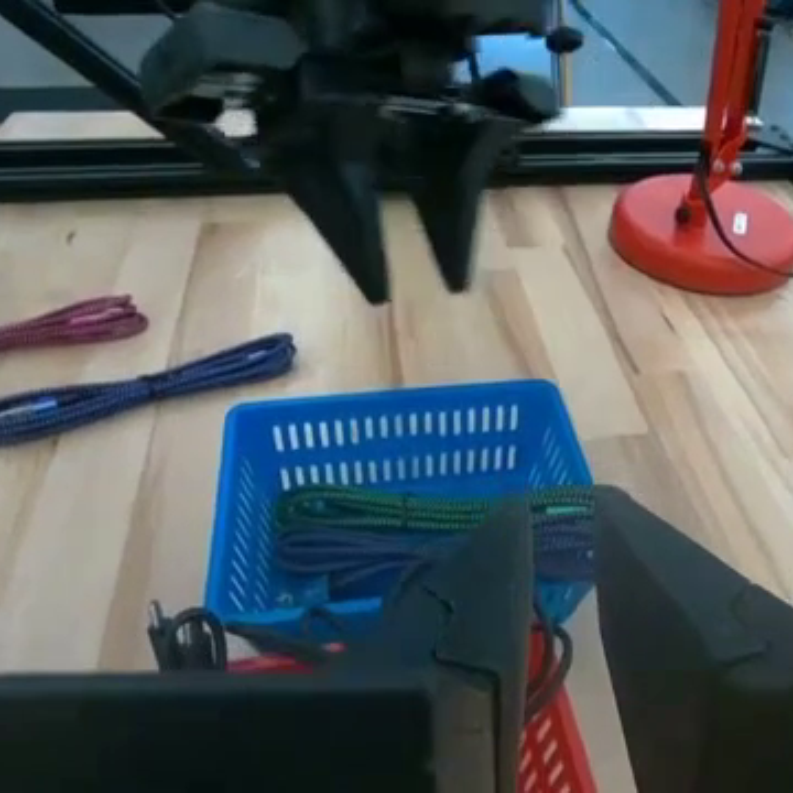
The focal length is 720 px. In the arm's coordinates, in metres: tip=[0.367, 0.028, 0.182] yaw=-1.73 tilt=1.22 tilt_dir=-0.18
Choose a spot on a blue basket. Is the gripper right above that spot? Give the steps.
Blue basket: at (479, 441)
Spot straight below the gripper: below the image
Offset right in the image ≈ -0.013 m
Offset up in the image ≈ 0.189 m
Image right, in the arm's axes = (cos(yaw), sin(yaw)) = (cos(-1.73), sin(-1.73)) = (-0.159, -0.987)
Image up, in the arm's axes = (-sin(yaw), cos(yaw)) = (0.987, -0.159)
Move = offset right * image right + offset up * image up = -0.013 * (-0.159, -0.987) + 0.189 * (0.987, -0.159) = (0.189, -0.017) m
Target = tip + move = (0.367, 0.028) + (0.189, -0.017) = (0.556, 0.011) m
Length of the move = sqrt(0.189^2 + (-0.017)^2) = 0.190 m
Lined up (within 0.02 m)? 0.190 >= 0.02, so no
